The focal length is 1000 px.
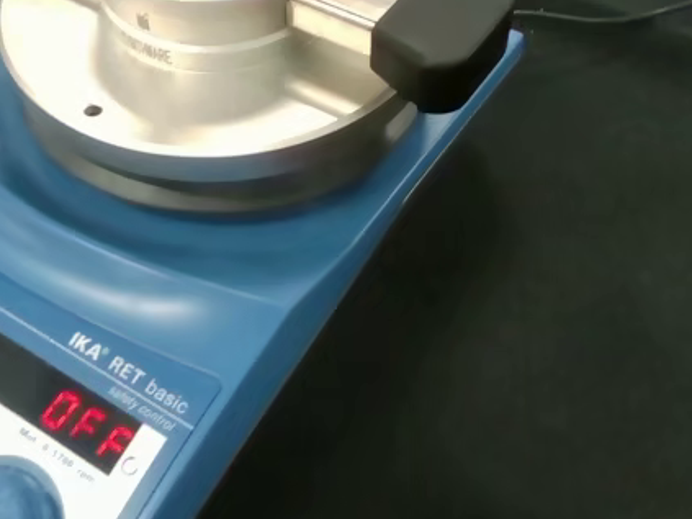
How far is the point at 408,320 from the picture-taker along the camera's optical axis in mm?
358

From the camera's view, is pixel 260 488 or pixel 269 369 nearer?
pixel 269 369

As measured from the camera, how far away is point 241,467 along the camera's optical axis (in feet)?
1.065

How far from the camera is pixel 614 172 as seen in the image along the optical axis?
39.8 centimetres

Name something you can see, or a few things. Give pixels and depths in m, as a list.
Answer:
- blue heater (170,346): 0.286 m
- round metal top plate (154,123): 0.291 m

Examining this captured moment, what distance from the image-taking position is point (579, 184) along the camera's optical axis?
1.295 feet

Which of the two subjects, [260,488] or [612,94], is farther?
[612,94]

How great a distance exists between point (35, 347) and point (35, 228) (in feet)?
0.127

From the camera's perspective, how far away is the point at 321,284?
0.980 feet

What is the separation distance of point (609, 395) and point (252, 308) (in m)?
0.129

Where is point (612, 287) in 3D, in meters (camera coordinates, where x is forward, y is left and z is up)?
(0.366, -0.095, -0.010)

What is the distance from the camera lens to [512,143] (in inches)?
16.05

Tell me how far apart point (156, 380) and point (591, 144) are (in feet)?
0.696

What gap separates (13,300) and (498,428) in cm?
16.0

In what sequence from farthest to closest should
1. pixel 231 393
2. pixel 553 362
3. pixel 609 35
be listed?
pixel 609 35 → pixel 553 362 → pixel 231 393

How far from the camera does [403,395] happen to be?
0.340 metres

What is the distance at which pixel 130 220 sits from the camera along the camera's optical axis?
309mm

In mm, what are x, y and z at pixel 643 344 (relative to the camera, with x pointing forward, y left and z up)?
(352, -102, -29)
